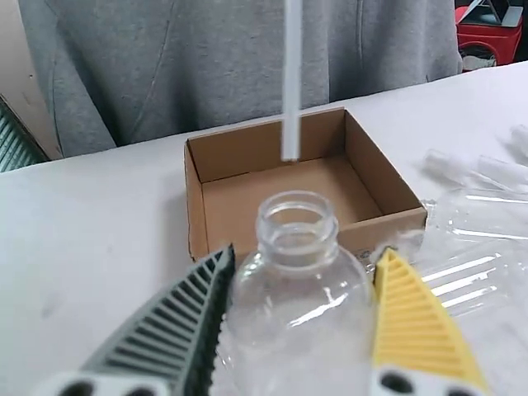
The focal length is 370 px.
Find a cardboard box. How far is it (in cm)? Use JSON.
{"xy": [235, 168], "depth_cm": 41.0}
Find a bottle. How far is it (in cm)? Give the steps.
Pixel: (298, 333)
Edge pixels: (229, 293), (373, 293)
Span in the image = 373 - 229 = 144 px
Real span ≈ 4.4 cm
Depth = focal length · real span / span in the image = 370 · 4.4 / 144 = 11.3 cm
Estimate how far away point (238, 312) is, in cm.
11.5
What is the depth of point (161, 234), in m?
0.373
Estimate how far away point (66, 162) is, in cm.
51.0
